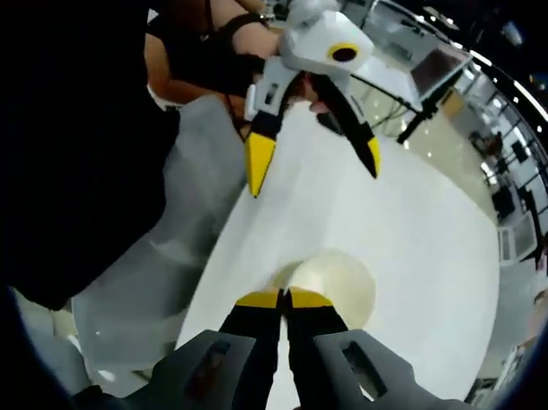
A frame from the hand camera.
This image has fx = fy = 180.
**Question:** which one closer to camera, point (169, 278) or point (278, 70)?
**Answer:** point (278, 70)

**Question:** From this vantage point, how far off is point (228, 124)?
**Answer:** approx. 277 mm

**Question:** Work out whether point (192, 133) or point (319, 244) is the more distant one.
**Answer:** point (319, 244)

